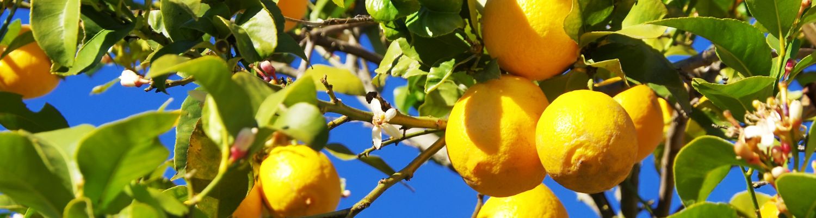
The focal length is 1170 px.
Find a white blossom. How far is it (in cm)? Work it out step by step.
Position in the image: (382, 123)
Edge pixels: (378, 100), (382, 144)
Size in pixels = sqrt((382 - 378)**2 + (144 - 100)**2) = 44 px
True size ~ 3.0 cm
Depth = focal length * true size / size in pixels = 1170 * 3.0 / 44 = 79.8 cm
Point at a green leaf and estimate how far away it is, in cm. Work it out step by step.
Position in the image: (731, 43)
Edge pixels: (650, 22), (770, 62)
Size in pixels = sqrt((770 - 650)**2 + (62 - 22)**2) = 126 px
True size ~ 7.9 cm
Depth = focal length * true size / size in pixels = 1170 * 7.9 / 126 = 73.4 cm
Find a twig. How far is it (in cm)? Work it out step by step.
Position in the image: (334, 21)
Edge pixels: (286, 19), (375, 21)
Size in pixels = sqrt((375 - 286)**2 + (21 - 19)**2) = 89 px
True size ~ 6.3 cm
Depth = focal length * true size / size in pixels = 1170 * 6.3 / 89 = 82.8 cm
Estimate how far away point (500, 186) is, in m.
0.725
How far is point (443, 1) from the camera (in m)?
0.732
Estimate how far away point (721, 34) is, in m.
0.731
